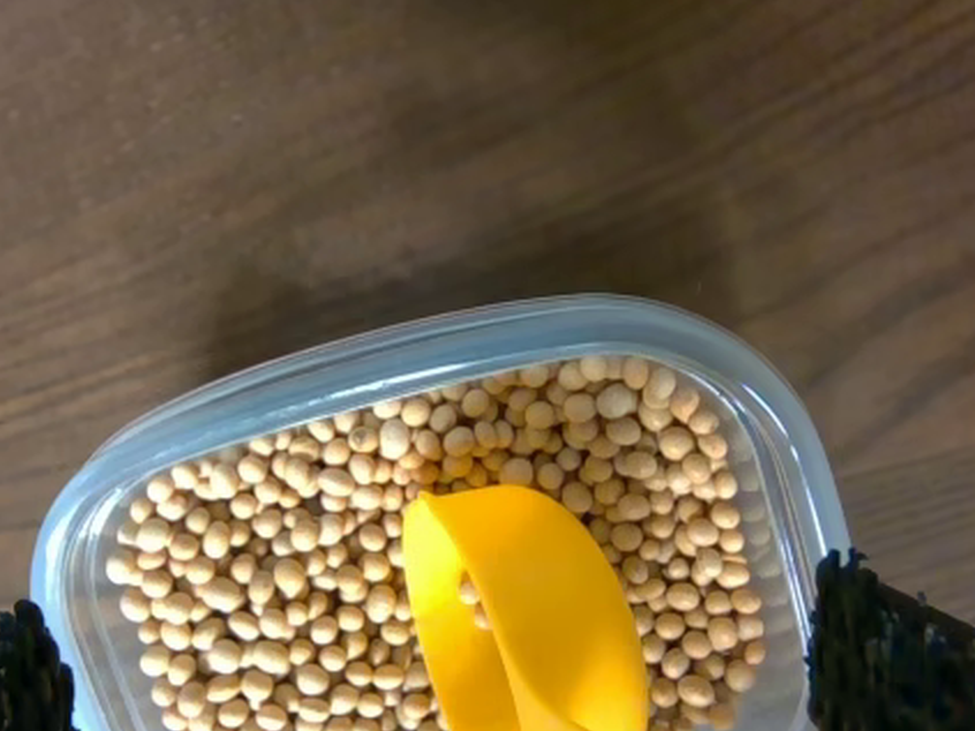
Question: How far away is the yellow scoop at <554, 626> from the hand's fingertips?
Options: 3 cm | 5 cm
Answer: 5 cm

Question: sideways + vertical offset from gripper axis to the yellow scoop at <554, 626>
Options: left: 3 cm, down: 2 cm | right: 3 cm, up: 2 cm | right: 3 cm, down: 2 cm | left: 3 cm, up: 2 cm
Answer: right: 3 cm, down: 2 cm

